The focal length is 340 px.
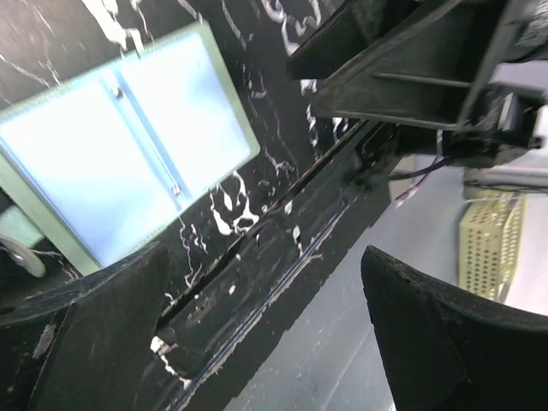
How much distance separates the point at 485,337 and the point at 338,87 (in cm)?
14.3

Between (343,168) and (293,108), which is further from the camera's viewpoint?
(343,168)

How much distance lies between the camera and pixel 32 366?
0.064 m

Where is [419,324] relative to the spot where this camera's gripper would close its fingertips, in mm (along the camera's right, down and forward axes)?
(43, 13, -59)

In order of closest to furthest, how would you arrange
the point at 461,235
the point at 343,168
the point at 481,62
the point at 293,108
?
the point at 481,62 → the point at 293,108 → the point at 343,168 → the point at 461,235

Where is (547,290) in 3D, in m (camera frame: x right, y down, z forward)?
(0.928, 0.275, 1.100)

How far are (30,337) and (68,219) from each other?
145 millimetres

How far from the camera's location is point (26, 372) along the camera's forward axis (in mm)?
62

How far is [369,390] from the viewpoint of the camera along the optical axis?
52.4 cm

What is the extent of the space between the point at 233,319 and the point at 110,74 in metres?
0.215

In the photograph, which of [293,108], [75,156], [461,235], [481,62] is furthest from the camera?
[461,235]

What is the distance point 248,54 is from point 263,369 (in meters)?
0.293

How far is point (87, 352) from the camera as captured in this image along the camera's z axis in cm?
8.3

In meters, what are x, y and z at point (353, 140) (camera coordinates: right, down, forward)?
(0.098, -0.077, 0.386)

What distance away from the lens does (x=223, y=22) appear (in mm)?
244

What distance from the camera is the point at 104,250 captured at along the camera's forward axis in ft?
0.674

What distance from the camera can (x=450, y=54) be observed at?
0.171 metres

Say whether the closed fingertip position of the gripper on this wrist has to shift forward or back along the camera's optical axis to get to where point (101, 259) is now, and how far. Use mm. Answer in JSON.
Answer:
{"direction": "forward", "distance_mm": 55}

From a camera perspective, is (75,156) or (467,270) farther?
(467,270)

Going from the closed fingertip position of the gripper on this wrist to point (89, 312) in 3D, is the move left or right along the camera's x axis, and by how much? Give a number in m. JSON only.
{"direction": "left", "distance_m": 0.043}

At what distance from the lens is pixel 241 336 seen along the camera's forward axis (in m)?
0.304

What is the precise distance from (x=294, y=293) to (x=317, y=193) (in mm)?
107

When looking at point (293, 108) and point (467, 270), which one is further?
point (467, 270)

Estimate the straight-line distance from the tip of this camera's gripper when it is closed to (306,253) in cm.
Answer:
21.4

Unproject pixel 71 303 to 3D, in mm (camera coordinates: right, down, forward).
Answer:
(-47, 23, 79)

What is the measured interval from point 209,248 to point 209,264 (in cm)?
1.3

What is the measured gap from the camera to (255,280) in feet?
1.022
